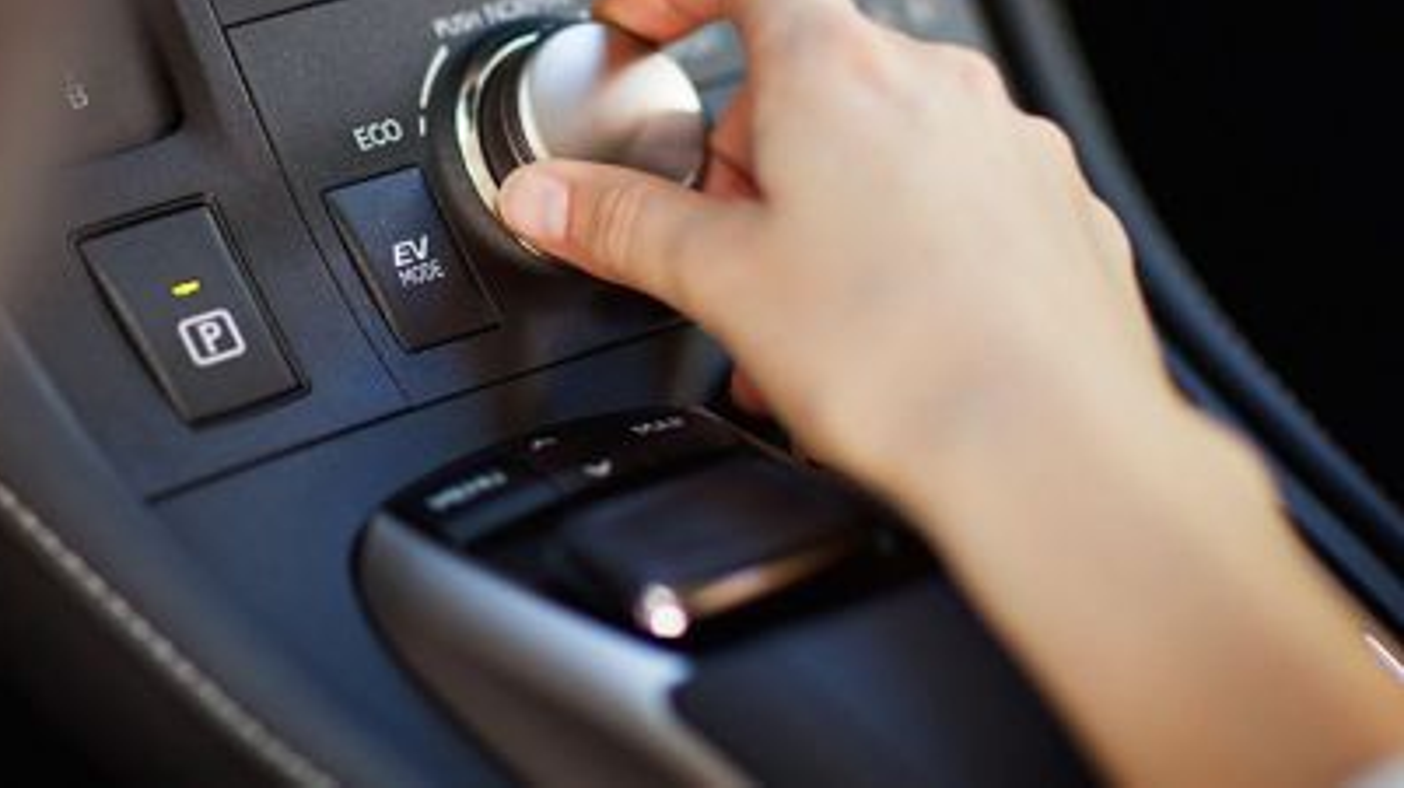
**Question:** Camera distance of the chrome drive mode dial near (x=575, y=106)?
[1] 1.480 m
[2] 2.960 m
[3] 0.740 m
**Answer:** 3

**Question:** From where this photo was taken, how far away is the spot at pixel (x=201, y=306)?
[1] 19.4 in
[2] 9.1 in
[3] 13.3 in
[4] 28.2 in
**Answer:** 4

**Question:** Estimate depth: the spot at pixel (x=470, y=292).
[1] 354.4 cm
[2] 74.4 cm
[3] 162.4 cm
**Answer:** 2

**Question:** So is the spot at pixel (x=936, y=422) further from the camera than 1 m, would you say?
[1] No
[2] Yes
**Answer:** 1

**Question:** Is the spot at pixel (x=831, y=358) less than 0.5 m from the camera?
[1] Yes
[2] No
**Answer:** 2

